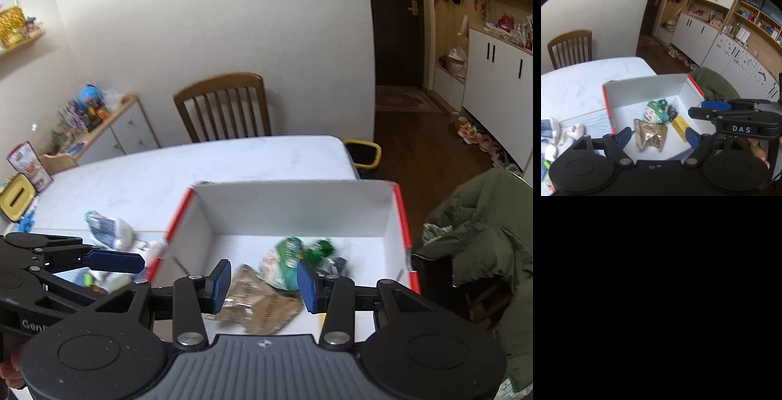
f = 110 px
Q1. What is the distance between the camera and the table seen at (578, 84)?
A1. Maybe 350mm.

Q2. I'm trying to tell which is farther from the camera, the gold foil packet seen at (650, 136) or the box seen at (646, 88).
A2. That would be the box.

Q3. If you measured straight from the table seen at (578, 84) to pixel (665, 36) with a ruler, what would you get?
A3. Just about 2618mm.

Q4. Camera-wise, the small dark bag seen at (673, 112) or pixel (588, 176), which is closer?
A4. Pixel (588, 176) is nearer the lens.

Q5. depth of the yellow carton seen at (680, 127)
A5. Its depth is about 325mm.

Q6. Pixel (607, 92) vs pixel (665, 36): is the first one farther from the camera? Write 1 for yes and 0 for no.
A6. 0

